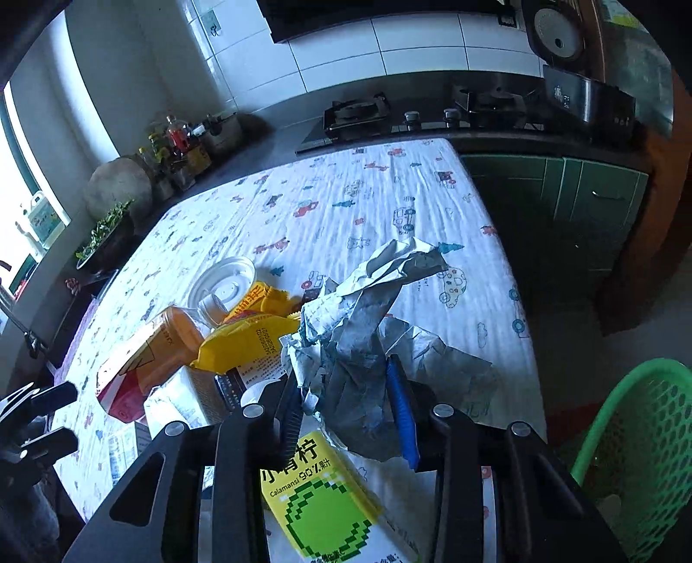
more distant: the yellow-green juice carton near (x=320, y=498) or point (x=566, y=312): point (x=566, y=312)
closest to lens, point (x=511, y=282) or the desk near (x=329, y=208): point (x=511, y=282)
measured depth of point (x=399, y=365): 10.9 centimetres
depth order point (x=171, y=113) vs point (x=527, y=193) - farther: point (x=171, y=113)
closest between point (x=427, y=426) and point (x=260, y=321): point (x=427, y=426)
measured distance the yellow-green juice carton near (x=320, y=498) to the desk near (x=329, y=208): 33.8 centimetres
